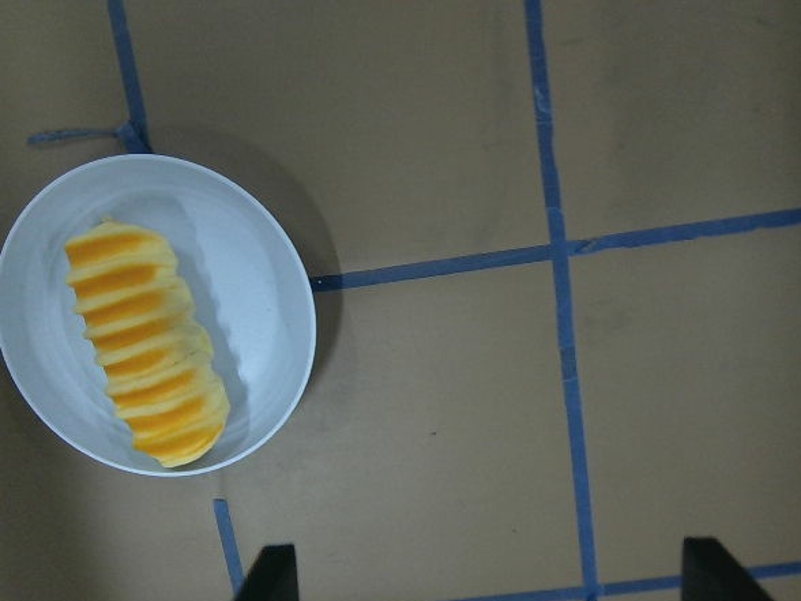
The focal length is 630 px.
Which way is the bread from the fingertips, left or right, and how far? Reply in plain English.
Roughly 18.9 cm left.
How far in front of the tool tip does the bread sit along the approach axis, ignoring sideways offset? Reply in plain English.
Around 21.3 cm forward.
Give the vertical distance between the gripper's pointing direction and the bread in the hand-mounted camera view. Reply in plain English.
Nudge it 4.8 cm up.
